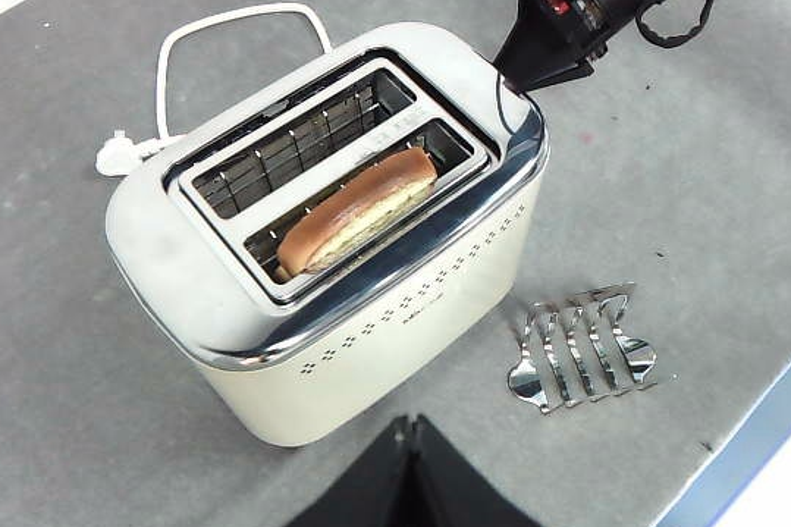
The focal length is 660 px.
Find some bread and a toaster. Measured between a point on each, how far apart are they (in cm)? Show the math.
Bread: pixel (394, 184), depth: about 35.8 cm
Toaster: pixel (303, 351), depth: about 34.2 cm
Offset in the image plane: about 10.0 cm
Depth offset = 35.8 - 34.2 = 1.6 cm
Straight-line distance = sqrt(offset in the image plane^2 + depth offset^2) = sqrt(10.0^2 + 1.6^2) = 10.1 cm
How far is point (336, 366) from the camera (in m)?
0.383
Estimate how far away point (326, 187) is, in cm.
37.5
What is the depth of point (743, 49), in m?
0.667
